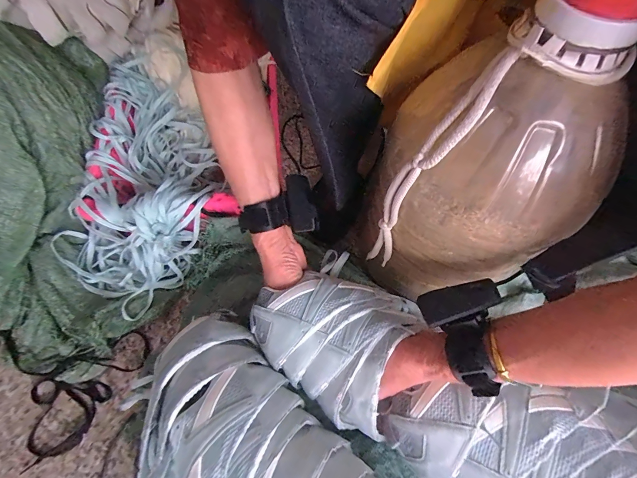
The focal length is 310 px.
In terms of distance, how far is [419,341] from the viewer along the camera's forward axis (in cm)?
31.3

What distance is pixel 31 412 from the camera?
1.447 ft

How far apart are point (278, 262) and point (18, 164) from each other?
0.422 meters

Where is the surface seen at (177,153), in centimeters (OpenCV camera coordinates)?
(-23.4, -14.2, 52.0)

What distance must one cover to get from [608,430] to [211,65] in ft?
1.737

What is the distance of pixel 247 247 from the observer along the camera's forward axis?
1.665 ft

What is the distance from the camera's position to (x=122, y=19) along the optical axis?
514 mm

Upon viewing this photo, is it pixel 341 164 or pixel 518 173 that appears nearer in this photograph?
pixel 518 173

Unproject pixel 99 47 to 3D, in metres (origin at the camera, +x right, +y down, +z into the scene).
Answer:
(-0.352, -0.308, 0.503)

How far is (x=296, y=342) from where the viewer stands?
13.53 inches

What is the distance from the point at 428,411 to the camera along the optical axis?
32.0 centimetres

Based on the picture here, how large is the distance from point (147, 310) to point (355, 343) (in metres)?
0.330

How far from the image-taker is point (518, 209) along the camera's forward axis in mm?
239

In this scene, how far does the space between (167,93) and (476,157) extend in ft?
1.715

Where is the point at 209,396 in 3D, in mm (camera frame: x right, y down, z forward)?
(-111, 161, 323)

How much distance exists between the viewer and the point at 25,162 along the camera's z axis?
464 mm

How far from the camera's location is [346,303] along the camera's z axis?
357mm

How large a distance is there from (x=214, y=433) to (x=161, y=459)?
6.3cm

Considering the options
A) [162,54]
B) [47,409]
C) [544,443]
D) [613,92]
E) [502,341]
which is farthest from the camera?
[162,54]

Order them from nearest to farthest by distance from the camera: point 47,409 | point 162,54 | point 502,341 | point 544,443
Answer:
point 502,341
point 544,443
point 47,409
point 162,54

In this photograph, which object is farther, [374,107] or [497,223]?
[374,107]

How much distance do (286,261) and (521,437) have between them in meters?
0.295

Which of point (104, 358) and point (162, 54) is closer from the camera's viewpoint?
point (104, 358)
